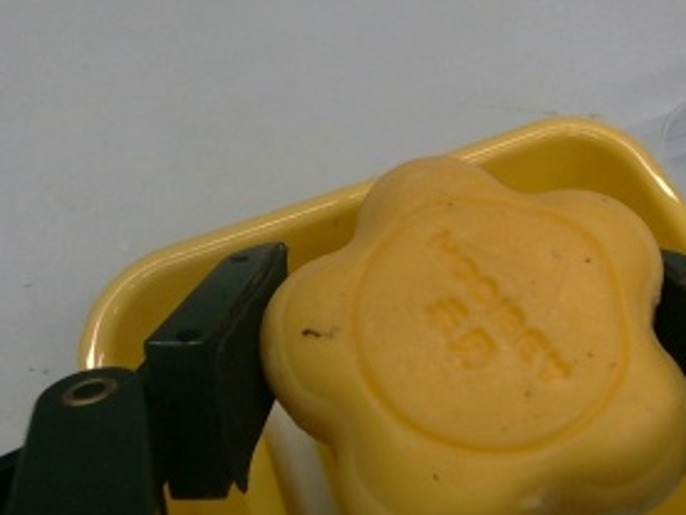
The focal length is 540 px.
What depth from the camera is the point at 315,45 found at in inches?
7.28

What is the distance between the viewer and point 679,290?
0.245 ft

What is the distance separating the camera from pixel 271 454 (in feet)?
0.412

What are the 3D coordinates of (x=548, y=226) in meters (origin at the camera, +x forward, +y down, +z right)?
(0.070, -0.004, 0.028)

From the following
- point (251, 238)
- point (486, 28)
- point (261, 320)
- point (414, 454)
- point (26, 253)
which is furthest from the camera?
point (486, 28)

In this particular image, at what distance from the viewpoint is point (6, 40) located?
7.75 inches

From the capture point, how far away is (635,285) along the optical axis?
6.9cm

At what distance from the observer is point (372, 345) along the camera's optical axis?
0.067m

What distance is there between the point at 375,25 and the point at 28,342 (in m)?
0.143

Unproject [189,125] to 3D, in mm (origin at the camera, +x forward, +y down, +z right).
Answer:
(175, -42, -48)

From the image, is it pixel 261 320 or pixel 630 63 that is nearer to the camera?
pixel 261 320

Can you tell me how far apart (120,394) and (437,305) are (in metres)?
0.039

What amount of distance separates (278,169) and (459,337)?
0.367ft

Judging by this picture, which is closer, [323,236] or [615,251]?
[615,251]

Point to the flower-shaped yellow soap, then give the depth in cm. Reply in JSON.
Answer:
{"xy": [476, 362], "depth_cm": 6.3}

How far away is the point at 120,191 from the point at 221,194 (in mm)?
30

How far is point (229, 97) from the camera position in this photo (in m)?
0.178

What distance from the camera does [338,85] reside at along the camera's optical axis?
17.7 centimetres
